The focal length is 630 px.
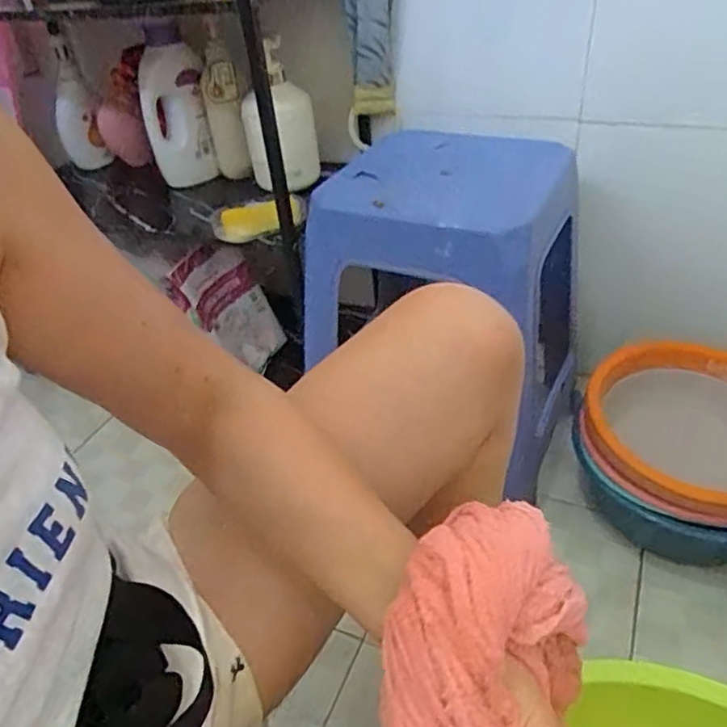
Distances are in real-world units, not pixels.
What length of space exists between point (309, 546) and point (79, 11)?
31.43 inches

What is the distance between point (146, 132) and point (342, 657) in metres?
0.78

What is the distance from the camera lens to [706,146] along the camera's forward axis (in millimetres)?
1079

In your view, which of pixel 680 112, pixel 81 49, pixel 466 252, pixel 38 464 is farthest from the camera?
pixel 680 112

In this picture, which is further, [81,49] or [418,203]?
[81,49]

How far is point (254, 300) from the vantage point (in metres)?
1.06

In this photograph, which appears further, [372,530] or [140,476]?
[372,530]

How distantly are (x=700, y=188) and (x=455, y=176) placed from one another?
2.055 feet

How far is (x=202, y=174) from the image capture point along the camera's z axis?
976 mm

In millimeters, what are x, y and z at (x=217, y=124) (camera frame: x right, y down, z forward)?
(-216, -353, 937)

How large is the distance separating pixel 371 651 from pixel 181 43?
2.777 ft

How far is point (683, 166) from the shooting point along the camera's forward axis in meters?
1.11

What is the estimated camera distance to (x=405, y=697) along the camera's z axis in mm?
305

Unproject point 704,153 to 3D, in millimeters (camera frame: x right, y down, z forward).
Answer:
(585, -359, 1085)

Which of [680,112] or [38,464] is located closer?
[38,464]

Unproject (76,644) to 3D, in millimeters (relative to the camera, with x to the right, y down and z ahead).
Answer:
(-130, 127, 286)

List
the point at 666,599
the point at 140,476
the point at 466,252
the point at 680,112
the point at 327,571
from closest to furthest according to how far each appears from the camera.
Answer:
the point at 140,476 → the point at 327,571 → the point at 466,252 → the point at 666,599 → the point at 680,112

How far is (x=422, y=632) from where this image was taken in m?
0.31

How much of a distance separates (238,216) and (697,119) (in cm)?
77.3

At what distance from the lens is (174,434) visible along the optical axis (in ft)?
1.30

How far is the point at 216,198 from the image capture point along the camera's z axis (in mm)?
977

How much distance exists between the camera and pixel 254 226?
0.85m

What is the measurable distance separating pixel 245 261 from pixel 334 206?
337mm
